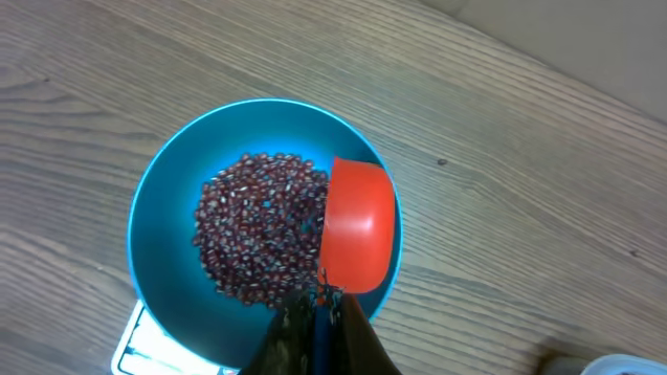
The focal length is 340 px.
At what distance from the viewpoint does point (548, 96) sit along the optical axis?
14.53 inches

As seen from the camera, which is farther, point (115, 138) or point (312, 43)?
point (312, 43)

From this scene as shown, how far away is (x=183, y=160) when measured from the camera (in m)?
0.227

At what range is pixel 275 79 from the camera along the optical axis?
0.331 metres

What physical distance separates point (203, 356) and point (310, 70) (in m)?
0.262

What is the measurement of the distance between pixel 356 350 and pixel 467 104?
13.50 inches

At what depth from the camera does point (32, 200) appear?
28.4cm

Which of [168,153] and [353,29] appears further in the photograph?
[353,29]

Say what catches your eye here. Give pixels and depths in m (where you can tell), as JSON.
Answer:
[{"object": "blue bowl", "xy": [157, 198], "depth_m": 0.217}, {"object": "tipped red scoop", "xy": [357, 223]}, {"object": "beans", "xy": [251, 223], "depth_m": 0.253}]

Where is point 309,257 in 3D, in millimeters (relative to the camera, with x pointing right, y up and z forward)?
(-18, -53, 257)

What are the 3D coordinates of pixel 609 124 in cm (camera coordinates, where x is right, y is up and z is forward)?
(30.6, 7.0, 37.4)

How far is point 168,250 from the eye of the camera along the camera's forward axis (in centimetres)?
22.6

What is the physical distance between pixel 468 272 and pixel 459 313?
0.128 feet

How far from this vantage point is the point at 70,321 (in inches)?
10.76

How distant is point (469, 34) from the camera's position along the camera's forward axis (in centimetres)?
36.9

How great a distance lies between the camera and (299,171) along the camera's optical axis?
0.266 metres

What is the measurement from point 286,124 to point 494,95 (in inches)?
9.50

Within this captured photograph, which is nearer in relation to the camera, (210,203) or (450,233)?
(210,203)
